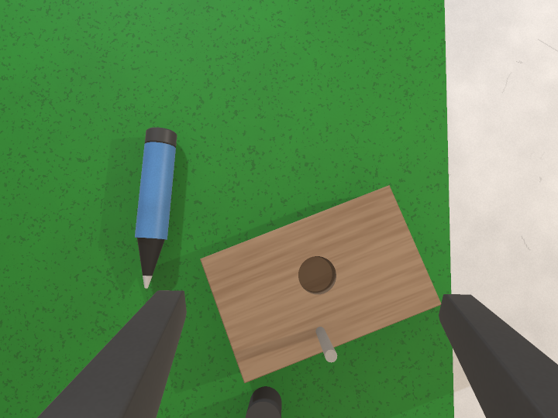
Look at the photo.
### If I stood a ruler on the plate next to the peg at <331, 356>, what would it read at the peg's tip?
2.0 inches

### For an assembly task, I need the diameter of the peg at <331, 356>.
0.2 inches

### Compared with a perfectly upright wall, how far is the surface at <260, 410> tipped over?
90 degrees

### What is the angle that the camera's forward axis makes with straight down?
8 degrees

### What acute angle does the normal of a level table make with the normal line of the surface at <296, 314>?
0 degrees

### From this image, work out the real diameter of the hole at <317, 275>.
0.8 inches

